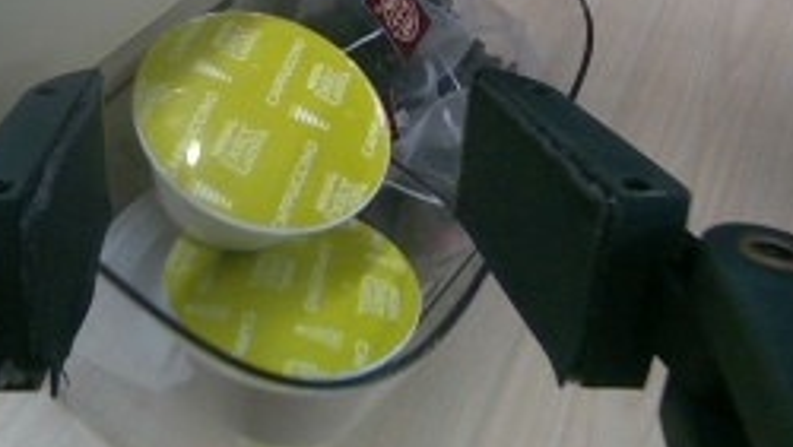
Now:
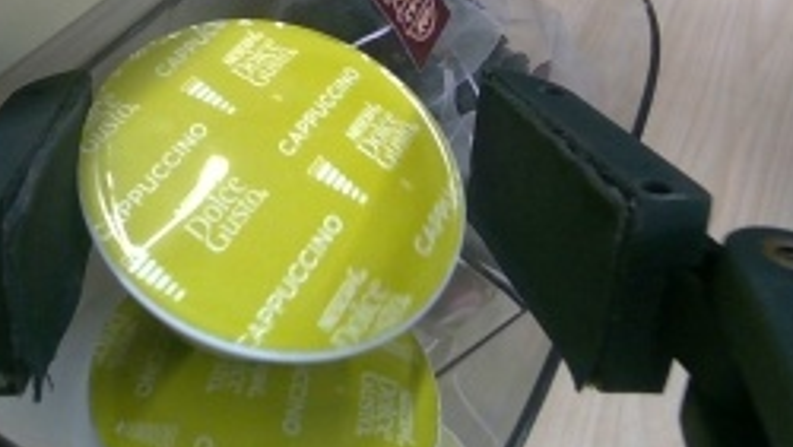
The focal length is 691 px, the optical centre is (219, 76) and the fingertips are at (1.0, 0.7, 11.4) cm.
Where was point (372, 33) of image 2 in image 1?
[366, 36]
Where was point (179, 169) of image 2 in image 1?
[207, 124]
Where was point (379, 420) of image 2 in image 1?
[374, 304]
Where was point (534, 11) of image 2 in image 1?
[502, 19]
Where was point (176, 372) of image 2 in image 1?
[226, 275]
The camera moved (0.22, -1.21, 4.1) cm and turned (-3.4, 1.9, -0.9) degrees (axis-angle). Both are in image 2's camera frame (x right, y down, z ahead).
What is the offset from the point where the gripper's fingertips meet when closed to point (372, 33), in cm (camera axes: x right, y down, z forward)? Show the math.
In image 1: (366, 36)
Lens distortion: small
Corrected for the turn = (366, 36) rotated by (3.4, -1.9, 0.9) degrees = (344, -3)
Disparity in y = -3 - 33 = -36 px
Pixels from centre = -3 - 76 = -79 px
Depth = (focal length * move down - pixels from centre * move ahead) / disparity = (691 * (-1.21) - (-79) * 4.1) / (-36) = (-836.11 - (-323.9)) / (-36) = -512.21 / (-36) = 14.2 cm
Right of the camera = (x - centre x) * depth / focal length = (372 - 219) * 14.2 / 691 = 3.1 cm
Down from the camera = (y - centre y) * depth / focal length = (33 - 76) * 14.2 / 691 = -0.9 cm
From the fingertips = (right, down, depth) - fingertips = (3.1, -0.9, 14.2) - (1.0, 0.7, 11.4) = (2.1, -1.6, 2.8) cm
If I closed now, would that point be between the fingertips? no
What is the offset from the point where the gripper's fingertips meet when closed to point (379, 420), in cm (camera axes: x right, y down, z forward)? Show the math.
In image 1: (374, 304)
Lens distortion: small
Corrected for the turn = (374, 304) rotated by (3.4, -1.9, 0.9) degrees = (344, 260)
Disparity in y = 260 - 420 = -160 px
Pixels from centre = 260 - 76 = 184 px
Depth = (focal length * move down - pixels from centre * move ahead) / disparity = (691 * (-1.21) - 184 * 4.1) / (-160) = (-836.11 - 754.4) / (-160) = -1590.51 / (-160) = 9.9 cm
Right of the camera = (x - centre x) * depth / focal length = (379 - 219) * 9.9 / 691 = 2.3 cm
Down from the camera = (y - centre y) * depth / focal length = (420 - 76) * 9.9 / 691 = 4.9 cm
From the fingertips = (right, down, depth) - fingertips = (2.3, 4.9, 9.9) - (1.0, 0.7, 11.4) = (1.3, 4.2, -1.5) cm
If I closed now, would that point be between the fingertips? no
